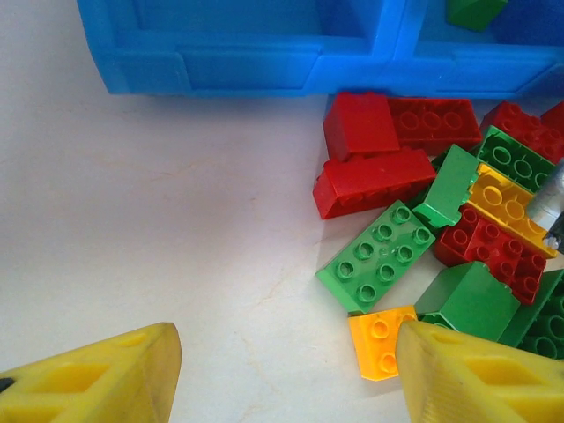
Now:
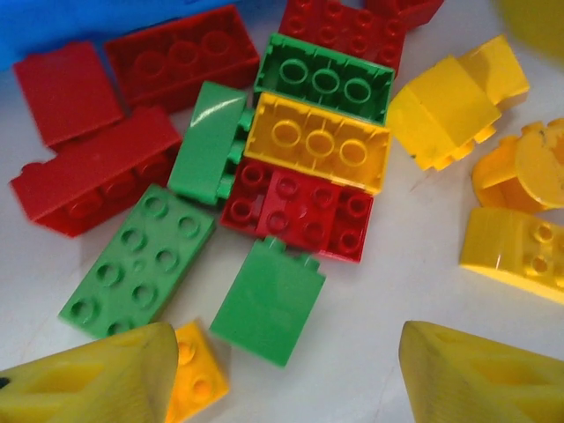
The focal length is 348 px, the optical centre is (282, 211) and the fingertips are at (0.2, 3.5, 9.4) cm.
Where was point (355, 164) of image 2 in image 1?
[537, 232]
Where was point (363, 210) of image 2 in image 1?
[542, 266]
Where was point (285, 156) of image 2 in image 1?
[491, 211]
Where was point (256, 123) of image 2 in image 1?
[475, 182]
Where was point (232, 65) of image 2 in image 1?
[464, 138]
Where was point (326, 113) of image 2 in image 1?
[523, 190]
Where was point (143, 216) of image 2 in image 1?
[391, 219]
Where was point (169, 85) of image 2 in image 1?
[420, 138]
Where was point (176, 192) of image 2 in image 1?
[416, 210]
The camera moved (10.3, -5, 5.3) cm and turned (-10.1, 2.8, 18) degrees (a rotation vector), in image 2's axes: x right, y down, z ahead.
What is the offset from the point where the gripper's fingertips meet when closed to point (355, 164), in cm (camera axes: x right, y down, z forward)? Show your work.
Match in image 1: (537, 232)
Lens distortion: small
Corrected for the turn = (537, 232) rotated by (10.1, -2.8, -18) degrees = (502, 95)
Parallax in x = 502 − 355 = 147 px
Pixels from centre = 502 − 282 = 220 px
Depth = (focal length × move right − pixels from centre × move ahead) ÷ parallax = (348 × 10.3 − 220 × 5.3) ÷ 147 = (3584.4 − 1166) ÷ 147 = 2418.4 ÷ 147 = 16.5 cm
Right of the camera = (x − centre x) × depth ÷ focal length = (355 − 282) × 16.5 ÷ 348 = 3.5 cm
Down from the camera = (y − centre y) × depth ÷ focal length = (164 − 211) × 16.5 ÷ 348 = -2.2 cm
From the fingertips = (right, down, depth) − fingertips = (3.5, -2.2, 16.5) − (0.2, 3.5, 9.4) = (3.3, -5.7, 7.1) cm
Is that point where the fingertips would close? no
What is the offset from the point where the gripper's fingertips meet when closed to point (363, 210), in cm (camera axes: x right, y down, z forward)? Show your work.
Match in image 1: (542, 266)
Lens distortion: small
Corrected for the turn = (542, 266) rotated by (10.1, -2.8, -18) degrees = (513, 126)
Parallax in x = 513 − 363 = 150 px
Pixels from centre = 513 − 282 = 231 px
Depth = (focal length × move right − pixels from centre × move ahead) ÷ parallax = (348 × 10.3 − 231 × 5.3) ÷ 150 = (3584.4 − 1224.3) ÷ 150 = 2360.1 ÷ 150 = 15.7 cm
Right of the camera = (x − centre x) × depth ÷ focal length = (363 − 282) × 15.7 ÷ 348 = 3.7 cm
Down from the camera = (y − centre y) × depth ÷ focal length = (210 − 211) × 15.7 ÷ 348 = 0.0 cm
From the fingertips = (right, down, depth) − fingertips = (3.7, 0.0, 15.7) − (0.2, 3.5, 9.4) = (3.5, -3.5, 6.3) cm
Is that point where the fingertips would close? no
